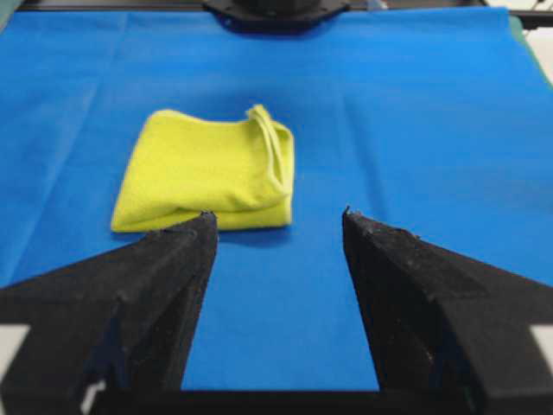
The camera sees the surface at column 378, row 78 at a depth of 63 cm.
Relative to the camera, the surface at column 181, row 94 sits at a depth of 59 cm.
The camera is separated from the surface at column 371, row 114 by 57 cm.
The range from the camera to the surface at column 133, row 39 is 69 cm.
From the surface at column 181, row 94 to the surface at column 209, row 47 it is 11 cm.
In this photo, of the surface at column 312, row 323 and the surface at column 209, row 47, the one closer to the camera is the surface at column 312, row 323.
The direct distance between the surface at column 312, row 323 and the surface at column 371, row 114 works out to 27 cm.
